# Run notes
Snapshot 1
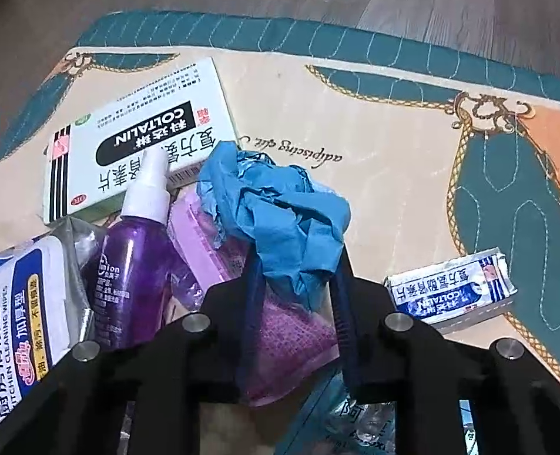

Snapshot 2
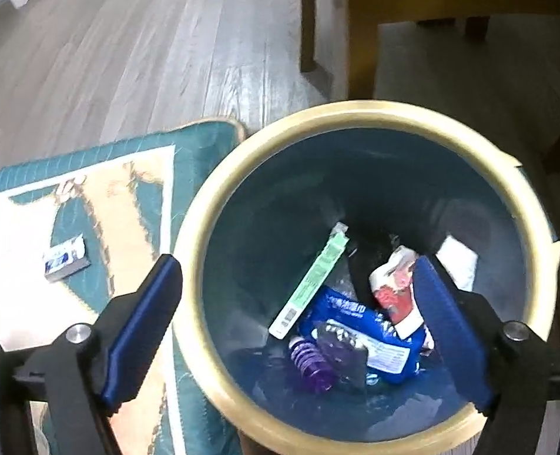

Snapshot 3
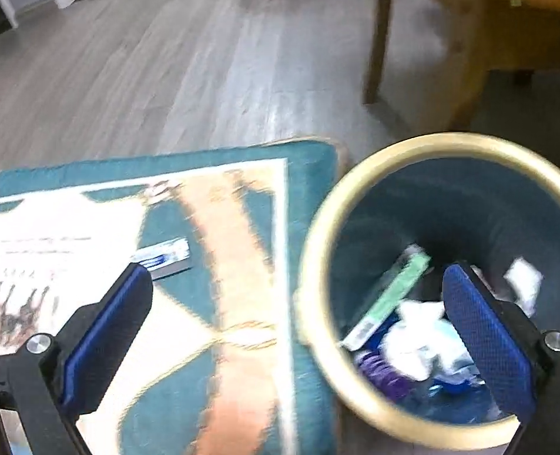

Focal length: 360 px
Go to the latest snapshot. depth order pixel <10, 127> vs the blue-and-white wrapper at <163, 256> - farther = pixel <10, 127>
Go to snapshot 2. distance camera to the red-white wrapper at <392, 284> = 35.9 cm
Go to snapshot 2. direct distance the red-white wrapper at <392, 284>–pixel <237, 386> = 20.8 cm
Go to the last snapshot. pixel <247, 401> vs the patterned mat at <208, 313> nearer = pixel <247, 401>
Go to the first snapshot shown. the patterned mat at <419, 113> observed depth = 18.0 cm
